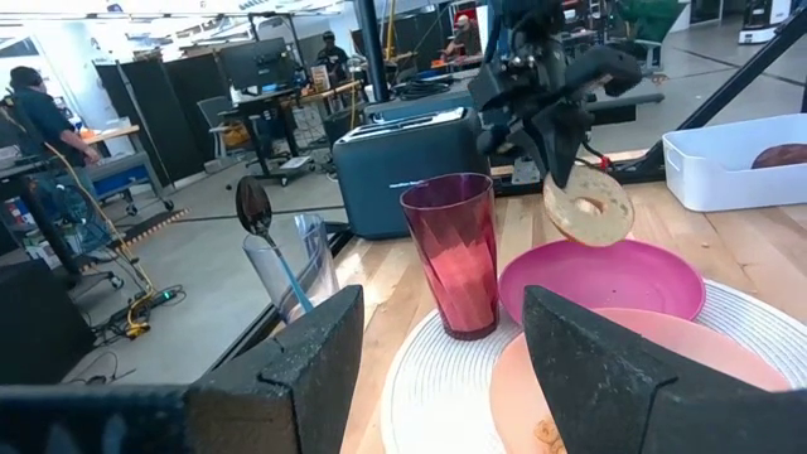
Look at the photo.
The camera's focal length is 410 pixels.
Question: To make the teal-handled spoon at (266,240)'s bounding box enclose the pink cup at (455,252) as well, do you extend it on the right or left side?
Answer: Right.

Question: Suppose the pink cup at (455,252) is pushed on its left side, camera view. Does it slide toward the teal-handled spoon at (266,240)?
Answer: No.

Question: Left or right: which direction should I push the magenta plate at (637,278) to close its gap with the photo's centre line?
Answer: Left.

